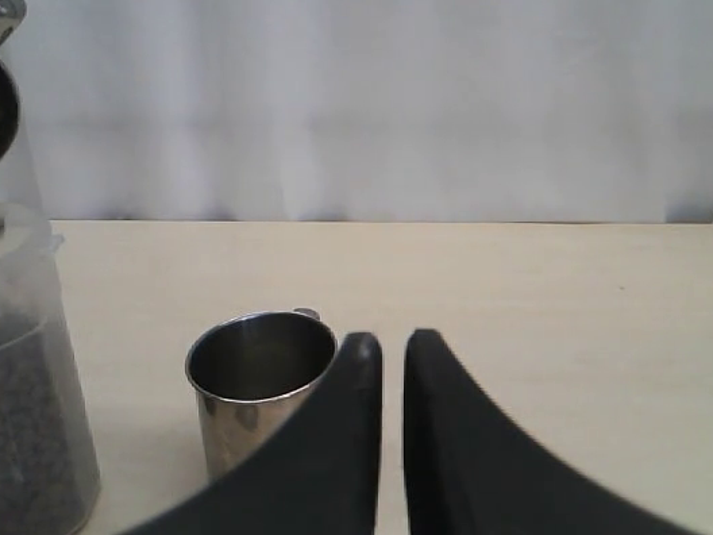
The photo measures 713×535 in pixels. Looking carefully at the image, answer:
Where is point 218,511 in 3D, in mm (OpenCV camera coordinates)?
(-13, 22, 63)

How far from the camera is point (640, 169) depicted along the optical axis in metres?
0.722

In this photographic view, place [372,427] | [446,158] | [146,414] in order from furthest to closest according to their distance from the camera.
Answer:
[446,158] > [146,414] > [372,427]

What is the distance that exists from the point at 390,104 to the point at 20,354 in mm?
473

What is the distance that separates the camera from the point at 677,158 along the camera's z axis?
713mm

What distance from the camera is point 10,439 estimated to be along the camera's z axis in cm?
33.6

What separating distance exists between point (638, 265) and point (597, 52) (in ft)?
0.714

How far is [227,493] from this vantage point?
67mm

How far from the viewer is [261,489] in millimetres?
68

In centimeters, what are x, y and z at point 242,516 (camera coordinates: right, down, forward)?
(-1.0, 2.2, 6.2)

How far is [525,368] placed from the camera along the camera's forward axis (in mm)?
514

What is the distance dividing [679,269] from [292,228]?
40.5cm

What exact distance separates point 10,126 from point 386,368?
0.316 meters

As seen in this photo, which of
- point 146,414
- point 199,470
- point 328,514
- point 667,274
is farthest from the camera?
point 667,274

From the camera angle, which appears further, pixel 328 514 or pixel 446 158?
pixel 446 158

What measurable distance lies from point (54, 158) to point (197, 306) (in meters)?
0.293

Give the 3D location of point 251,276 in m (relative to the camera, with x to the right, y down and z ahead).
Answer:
(-0.102, 0.008, 0.653)

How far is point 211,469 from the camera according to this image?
1.268ft

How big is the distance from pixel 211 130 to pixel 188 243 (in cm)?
12.6

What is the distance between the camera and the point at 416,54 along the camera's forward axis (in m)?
0.668

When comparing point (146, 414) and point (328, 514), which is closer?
point (328, 514)

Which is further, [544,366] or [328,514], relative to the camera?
[544,366]

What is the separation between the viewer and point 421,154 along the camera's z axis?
72.5 centimetres
